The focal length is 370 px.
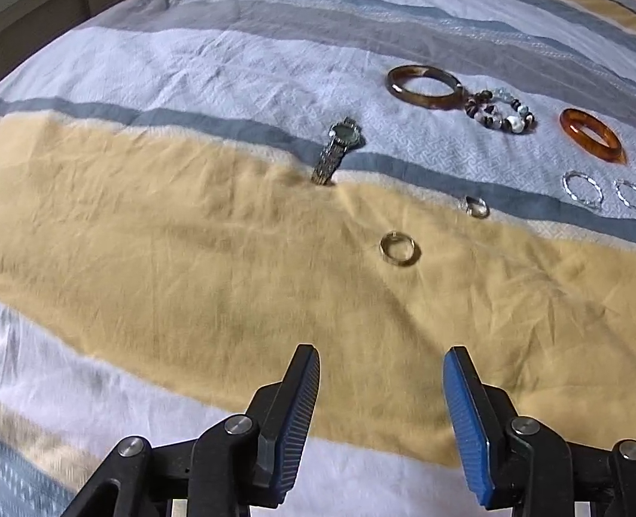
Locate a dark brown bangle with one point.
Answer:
(424, 88)

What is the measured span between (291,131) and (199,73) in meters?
0.137

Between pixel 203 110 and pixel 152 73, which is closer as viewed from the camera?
pixel 203 110

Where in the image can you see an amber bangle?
[593,136]

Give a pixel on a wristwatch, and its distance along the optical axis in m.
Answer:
(337, 149), 0.254 m

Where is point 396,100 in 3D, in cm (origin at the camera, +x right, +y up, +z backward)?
(6.5, 13.8, -29.5)

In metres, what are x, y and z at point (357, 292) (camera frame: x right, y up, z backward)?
(0.020, -0.017, -0.187)

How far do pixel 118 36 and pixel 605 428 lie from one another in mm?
632

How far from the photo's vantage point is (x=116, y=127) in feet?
0.851

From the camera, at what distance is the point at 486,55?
379 mm

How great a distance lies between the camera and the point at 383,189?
23.0 centimetres

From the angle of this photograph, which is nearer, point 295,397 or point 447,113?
point 295,397

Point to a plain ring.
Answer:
(400, 249)

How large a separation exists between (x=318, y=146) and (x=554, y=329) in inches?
7.67

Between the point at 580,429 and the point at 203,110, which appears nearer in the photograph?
the point at 580,429

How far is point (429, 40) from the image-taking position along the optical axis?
0.399 metres

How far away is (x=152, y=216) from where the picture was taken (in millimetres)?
209

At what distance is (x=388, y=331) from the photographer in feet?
0.575

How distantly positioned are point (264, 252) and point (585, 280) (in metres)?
0.199

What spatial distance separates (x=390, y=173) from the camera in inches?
9.51

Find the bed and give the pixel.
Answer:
(134, 236)

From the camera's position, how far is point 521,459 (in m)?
0.059

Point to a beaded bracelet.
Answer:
(505, 116)
